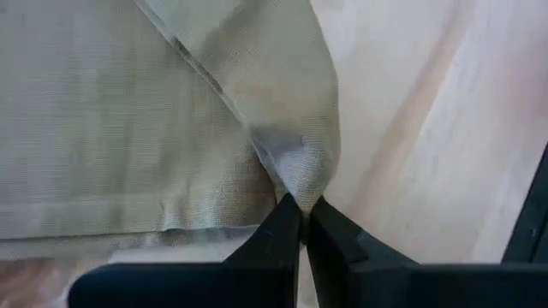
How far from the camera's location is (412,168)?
0.129 meters

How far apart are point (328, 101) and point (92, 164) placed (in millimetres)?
99

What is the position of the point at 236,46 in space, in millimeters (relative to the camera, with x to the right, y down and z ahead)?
(-17, -47, 118)

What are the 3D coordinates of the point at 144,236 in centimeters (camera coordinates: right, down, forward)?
(-5.3, 3.2, 11.1)

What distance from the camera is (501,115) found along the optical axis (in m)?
0.137

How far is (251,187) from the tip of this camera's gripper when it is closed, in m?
0.022

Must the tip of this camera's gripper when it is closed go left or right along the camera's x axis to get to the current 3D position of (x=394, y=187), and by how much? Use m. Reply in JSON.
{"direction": "right", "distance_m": 0.044}

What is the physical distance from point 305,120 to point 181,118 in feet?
0.169

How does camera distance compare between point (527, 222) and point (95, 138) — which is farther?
point (527, 222)

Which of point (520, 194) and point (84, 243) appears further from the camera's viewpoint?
point (520, 194)

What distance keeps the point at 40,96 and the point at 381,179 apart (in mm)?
146

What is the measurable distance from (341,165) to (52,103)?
0.398 ft

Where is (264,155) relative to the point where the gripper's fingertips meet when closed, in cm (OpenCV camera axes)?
(-1.5, -2.0, 0.5)

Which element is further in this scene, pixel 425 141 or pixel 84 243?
pixel 425 141

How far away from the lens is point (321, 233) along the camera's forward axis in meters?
0.077

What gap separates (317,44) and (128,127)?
88 mm

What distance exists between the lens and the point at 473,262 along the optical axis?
0.128 m

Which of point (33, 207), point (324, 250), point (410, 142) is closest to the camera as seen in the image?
point (324, 250)

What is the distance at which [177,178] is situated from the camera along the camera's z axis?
0.371 ft

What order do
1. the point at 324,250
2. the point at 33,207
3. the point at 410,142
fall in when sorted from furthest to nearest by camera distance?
the point at 410,142 > the point at 33,207 > the point at 324,250

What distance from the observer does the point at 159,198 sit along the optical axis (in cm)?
11.1

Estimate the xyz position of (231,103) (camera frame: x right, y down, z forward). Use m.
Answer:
(-0.019, -0.023, 0.117)

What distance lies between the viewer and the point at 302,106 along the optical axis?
0.116 metres

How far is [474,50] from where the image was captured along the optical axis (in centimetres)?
13.8

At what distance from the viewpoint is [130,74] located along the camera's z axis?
11.4 cm

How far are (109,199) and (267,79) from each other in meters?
0.080

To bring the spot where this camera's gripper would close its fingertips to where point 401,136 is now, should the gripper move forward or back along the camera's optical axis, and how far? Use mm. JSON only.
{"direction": "forward", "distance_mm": 20}
